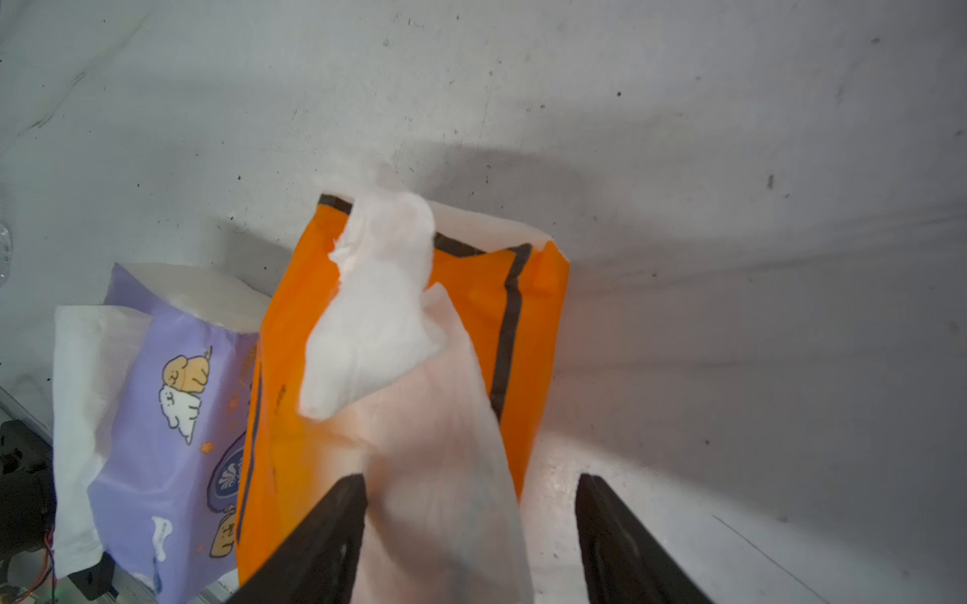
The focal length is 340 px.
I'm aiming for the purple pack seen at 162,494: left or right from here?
That's left.
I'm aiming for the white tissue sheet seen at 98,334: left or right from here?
That's left.
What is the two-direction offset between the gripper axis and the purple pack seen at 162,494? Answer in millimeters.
You'd move 137 mm to the left and 49 mm down.
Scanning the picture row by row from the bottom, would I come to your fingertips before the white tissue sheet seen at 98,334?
Yes.
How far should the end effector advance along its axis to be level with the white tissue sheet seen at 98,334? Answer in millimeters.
Something like 65 mm.
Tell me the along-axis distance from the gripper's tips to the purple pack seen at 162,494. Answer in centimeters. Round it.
3 cm ahead.
